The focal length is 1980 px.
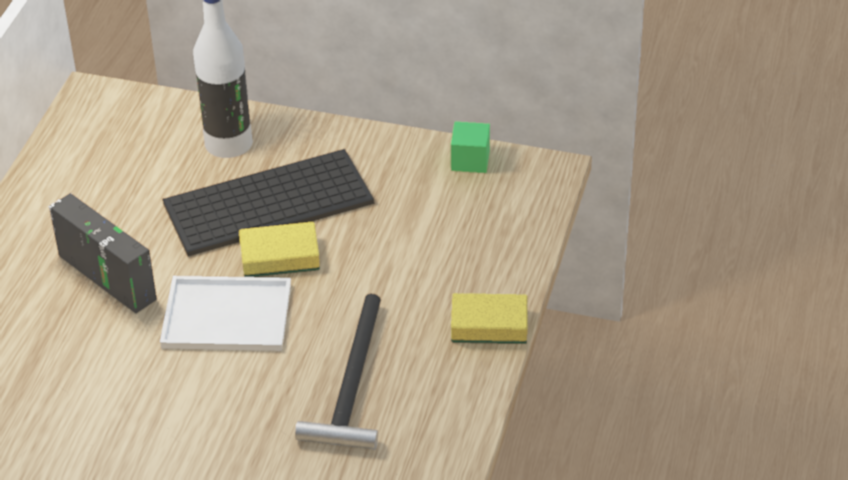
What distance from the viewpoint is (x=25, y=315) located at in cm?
289.2

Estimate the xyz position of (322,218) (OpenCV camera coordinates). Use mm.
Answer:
(-155, -33, 3029)

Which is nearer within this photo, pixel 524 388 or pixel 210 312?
pixel 210 312

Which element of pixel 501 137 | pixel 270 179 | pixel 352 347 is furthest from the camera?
pixel 501 137

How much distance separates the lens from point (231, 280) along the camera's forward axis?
292.1cm

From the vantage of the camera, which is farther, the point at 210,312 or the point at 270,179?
the point at 270,179

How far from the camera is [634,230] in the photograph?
405.7cm

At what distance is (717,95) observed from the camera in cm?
437.0

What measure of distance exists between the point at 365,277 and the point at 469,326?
0.207 meters

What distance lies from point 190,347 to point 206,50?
474 mm

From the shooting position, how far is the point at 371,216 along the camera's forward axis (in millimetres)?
3034

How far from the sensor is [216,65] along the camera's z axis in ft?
9.883

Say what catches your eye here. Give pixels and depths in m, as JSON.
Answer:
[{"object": "keyboard", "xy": [267, 201], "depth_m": 3.038}, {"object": "sponge", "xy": [279, 250], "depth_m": 2.934}]

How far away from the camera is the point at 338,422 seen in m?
2.695

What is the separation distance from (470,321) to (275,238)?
13.31 inches

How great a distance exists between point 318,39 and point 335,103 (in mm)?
147

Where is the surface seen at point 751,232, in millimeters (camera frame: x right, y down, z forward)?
(668, -15, 4047)

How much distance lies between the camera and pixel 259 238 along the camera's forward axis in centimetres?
295.4
